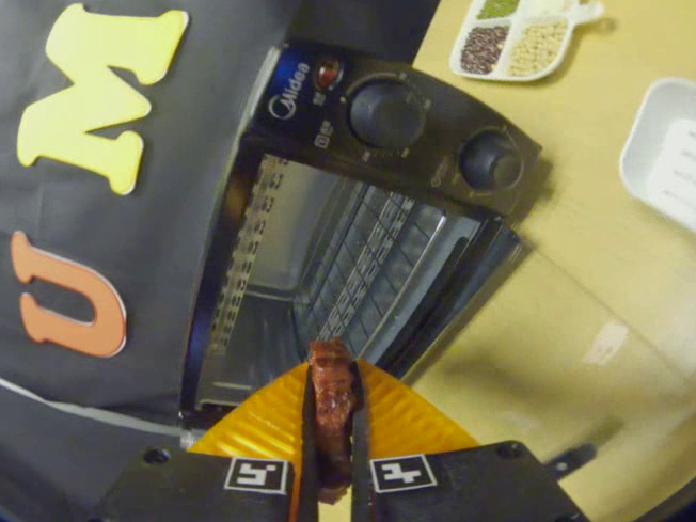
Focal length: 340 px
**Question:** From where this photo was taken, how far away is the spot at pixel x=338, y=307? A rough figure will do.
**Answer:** 36 cm

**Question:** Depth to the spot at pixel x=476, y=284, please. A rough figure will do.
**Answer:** 24 cm

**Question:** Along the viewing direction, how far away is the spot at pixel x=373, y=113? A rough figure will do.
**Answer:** 14 cm

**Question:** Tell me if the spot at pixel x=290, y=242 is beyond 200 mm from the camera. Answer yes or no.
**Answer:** yes

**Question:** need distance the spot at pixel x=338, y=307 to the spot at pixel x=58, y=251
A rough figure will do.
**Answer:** 57 cm

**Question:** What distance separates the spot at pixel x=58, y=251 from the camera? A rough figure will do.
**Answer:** 49 cm

